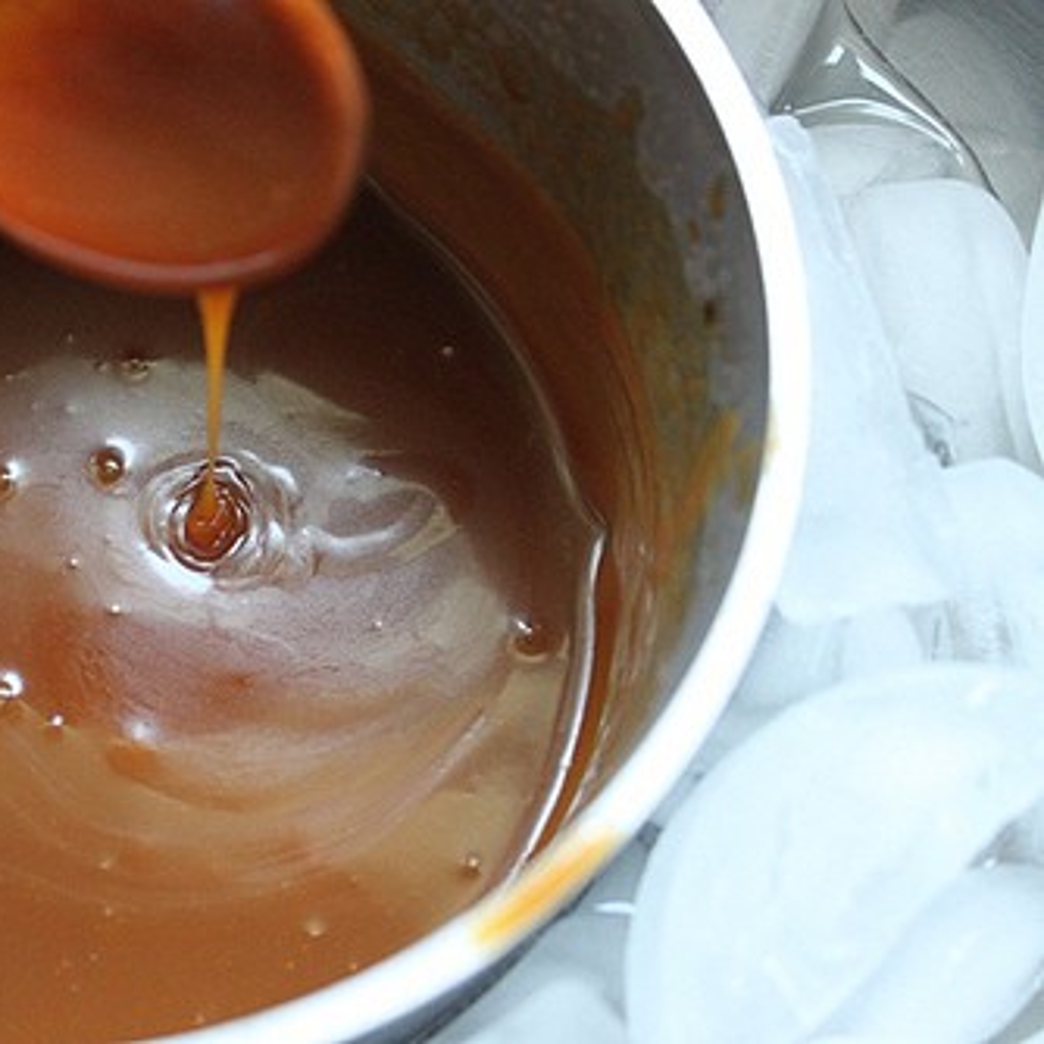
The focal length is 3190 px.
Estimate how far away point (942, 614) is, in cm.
39.1
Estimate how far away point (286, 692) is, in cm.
41.2
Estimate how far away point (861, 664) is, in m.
0.384
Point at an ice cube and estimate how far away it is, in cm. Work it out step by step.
Pixel: (848, 426)
Opposite edges: (792, 120), (867, 607)
Size in the image = √((867 - 792)² + (607 - 120)²) = 493 px
Physical size ≈ 6.0 cm
Depth = focal length · physical size / size in the image = 3190 · 6.0 / 493 = 38.8 cm
